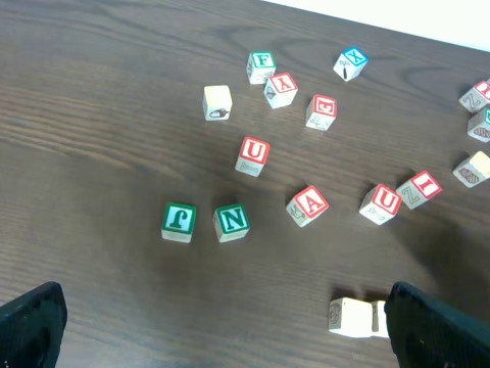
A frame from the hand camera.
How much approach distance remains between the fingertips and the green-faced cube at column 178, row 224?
20.7 cm
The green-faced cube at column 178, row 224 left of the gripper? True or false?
true
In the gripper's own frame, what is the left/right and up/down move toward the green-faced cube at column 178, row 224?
4.4 cm left, 10.7 cm down
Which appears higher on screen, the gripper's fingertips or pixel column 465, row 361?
the gripper's fingertips
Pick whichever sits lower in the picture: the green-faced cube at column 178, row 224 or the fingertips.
the fingertips
